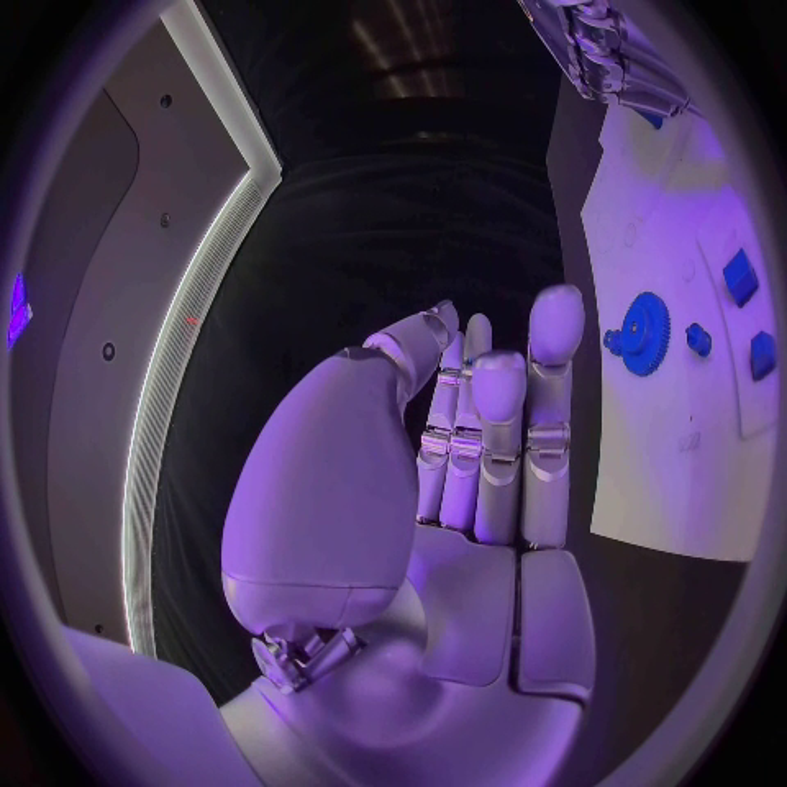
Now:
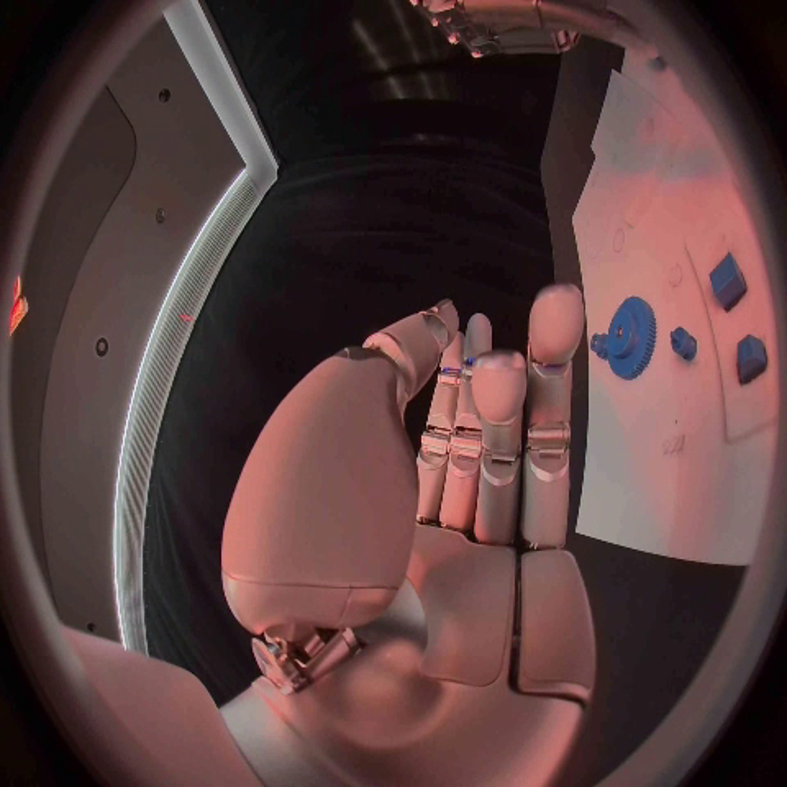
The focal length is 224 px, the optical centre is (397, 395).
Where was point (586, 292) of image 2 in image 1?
[597, 288]
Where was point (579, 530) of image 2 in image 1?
[594, 529]
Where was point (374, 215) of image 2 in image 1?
[379, 214]
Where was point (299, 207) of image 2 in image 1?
[303, 208]
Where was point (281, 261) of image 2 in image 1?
[286, 262]
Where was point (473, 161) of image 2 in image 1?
[476, 158]
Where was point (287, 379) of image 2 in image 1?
[294, 380]
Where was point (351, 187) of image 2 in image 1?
[355, 187]
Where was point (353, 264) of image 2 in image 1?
[358, 264]
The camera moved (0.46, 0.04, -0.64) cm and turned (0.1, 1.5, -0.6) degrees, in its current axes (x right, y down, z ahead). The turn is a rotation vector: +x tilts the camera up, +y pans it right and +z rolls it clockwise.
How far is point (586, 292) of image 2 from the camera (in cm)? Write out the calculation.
Match in image 1: (597, 288)
Lens distortion: too large to triangulate
Depth by eye: about 22.7 cm
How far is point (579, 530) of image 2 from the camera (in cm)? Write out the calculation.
Match in image 1: (594, 529)
Lens distortion: too large to triangulate
Depth by eye: about 18.2 cm
